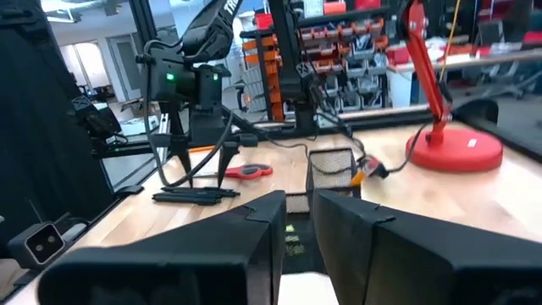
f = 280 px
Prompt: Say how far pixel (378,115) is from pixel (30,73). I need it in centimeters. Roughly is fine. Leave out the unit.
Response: 200

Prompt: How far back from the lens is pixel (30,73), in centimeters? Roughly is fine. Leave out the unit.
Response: 163

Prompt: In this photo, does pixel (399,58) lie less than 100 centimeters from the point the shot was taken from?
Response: no

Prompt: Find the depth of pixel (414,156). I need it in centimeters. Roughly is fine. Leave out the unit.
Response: 49

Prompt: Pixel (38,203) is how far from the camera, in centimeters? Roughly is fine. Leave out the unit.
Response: 185

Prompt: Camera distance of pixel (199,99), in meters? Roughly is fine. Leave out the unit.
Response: 0.45

